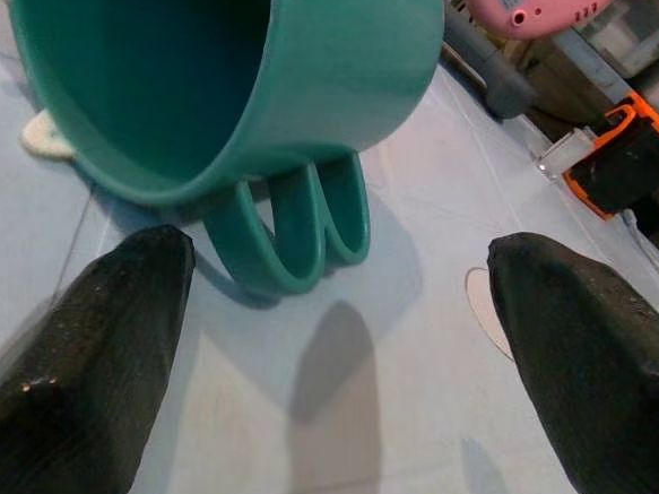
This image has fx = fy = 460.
Q1. Can you tell how far the spot at pixel 575,309 is from the camera? In mm, please.
A1. 70mm

Q2. quick q: the spot at pixel 310,81 farther from cam than the spot at pixel 495,467? (Y/N)
A2. N

Q3. What depth would a depth sensor at the camera report for the spot at pixel 488,193? In mm, please.
A3. 292mm

Q4. Give the depth of the spot at pixel 435,223 relative to the camera. In mm, please.
A4. 223mm

Q5. What distance is the spot at pixel 493,112 from the camera at? In mm, please.
A5. 409mm

Q6. How far away does the spot at pixel 649,84 sit from the point where this was shot? In mm, please.
A6. 475mm

Q7. Next, the distance between the spot at pixel 495,467 and the spot at pixel 310,81. In mm, please.
A7. 134mm

Q8. Quick check: how far is the spot at pixel 488,193 from the spot at pixel 649,84? In mm, please.
A8. 329mm

